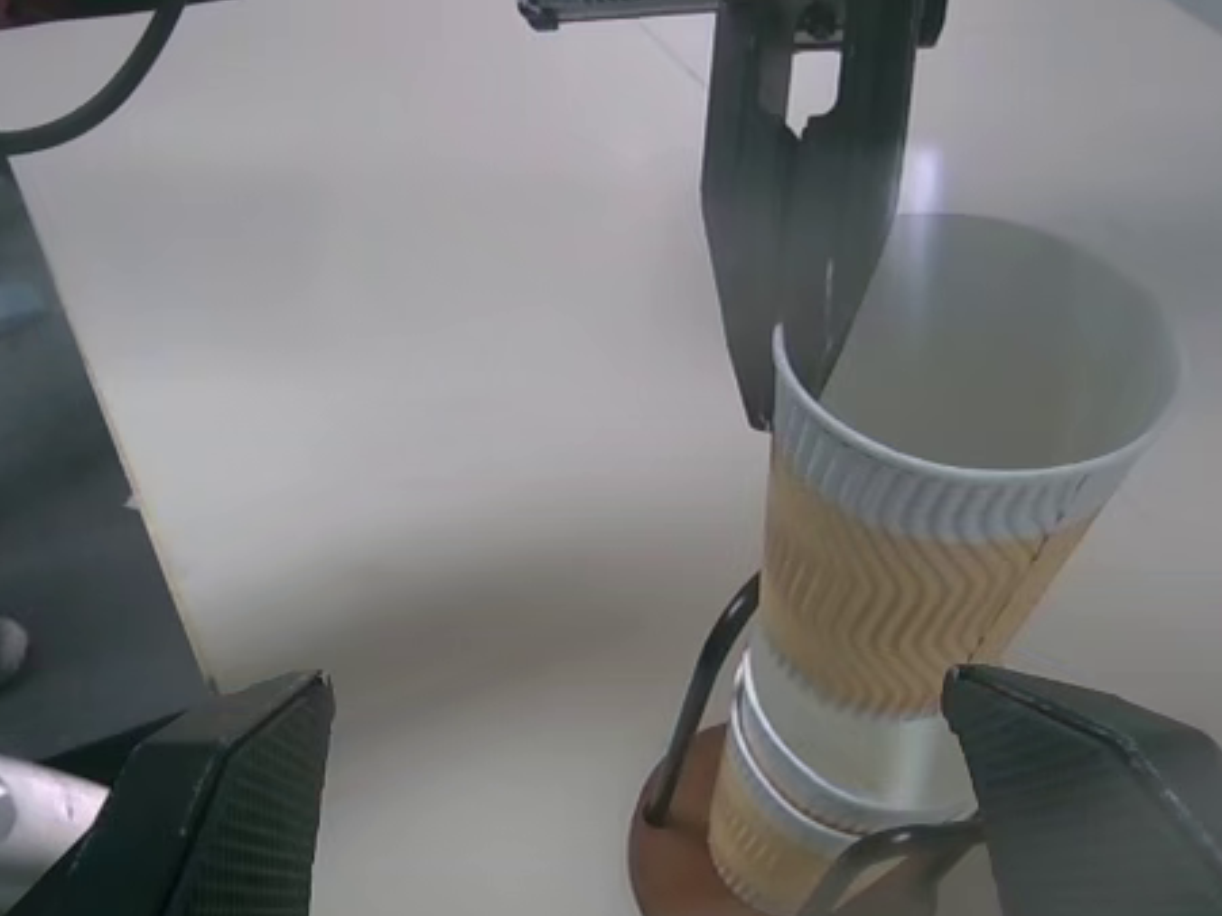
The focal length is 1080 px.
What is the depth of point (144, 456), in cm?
45.3
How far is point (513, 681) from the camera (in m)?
0.400
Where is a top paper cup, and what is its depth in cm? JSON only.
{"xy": [995, 475], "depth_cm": 17.0}
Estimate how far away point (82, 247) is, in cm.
52.5
